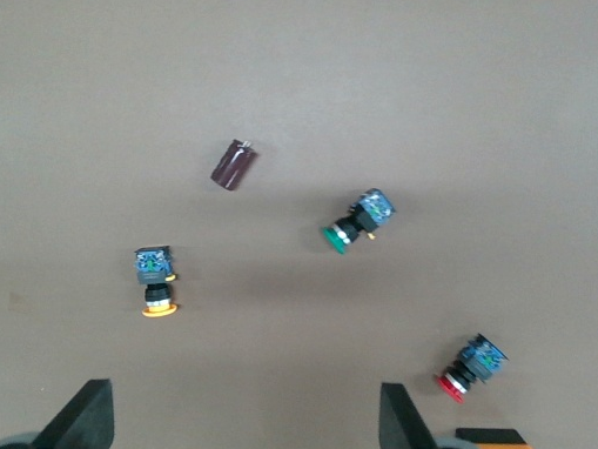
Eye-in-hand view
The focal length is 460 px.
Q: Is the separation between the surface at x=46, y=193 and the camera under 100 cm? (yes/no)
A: yes
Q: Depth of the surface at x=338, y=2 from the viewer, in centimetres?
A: roughly 49.0 cm
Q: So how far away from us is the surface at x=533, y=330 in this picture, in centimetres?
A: roughly 55.1 cm
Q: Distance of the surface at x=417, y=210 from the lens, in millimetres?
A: roughly 527 mm
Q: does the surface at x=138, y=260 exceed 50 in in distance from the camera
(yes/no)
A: no
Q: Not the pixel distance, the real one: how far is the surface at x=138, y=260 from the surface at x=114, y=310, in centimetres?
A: roughly 8.7 cm
